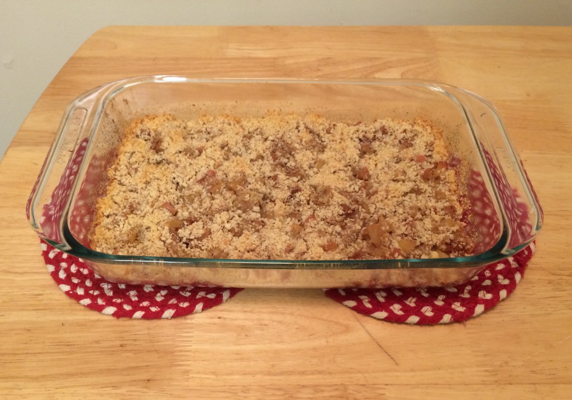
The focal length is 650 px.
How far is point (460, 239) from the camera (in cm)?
50.2
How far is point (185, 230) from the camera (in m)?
0.51
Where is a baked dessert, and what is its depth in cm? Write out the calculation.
Location: (281, 190)
Opposite edges: (106, 190), (463, 196)
Apparent size = sqrt((463 - 106)^2 + (196 - 190)^2) = 357 px
Real size ≈ 29.4 cm
Depth = focal length * real size / apparent size = 650 * 29.4 / 357 = 53.5 cm
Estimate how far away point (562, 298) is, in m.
0.47
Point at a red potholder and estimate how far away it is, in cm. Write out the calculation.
Location: (439, 298)
Opposite edges: (328, 296), (520, 279)
Apparent size = sqrt((520 - 328)^2 + (296 - 279)^2) = 193 px
Real size ≈ 14.0 cm
Depth = focal length * real size / apparent size = 650 * 14.0 / 193 = 47.2 cm
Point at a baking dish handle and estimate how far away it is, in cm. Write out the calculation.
Location: (504, 173)
Opposite edges: (470, 92), (529, 242)
Apparent size = sqrt((529 - 470)^2 + (242 - 92)^2) = 161 px
Real size ≈ 12.1 cm
Depth = focal length * real size / apparent size = 650 * 12.1 / 161 = 48.9 cm
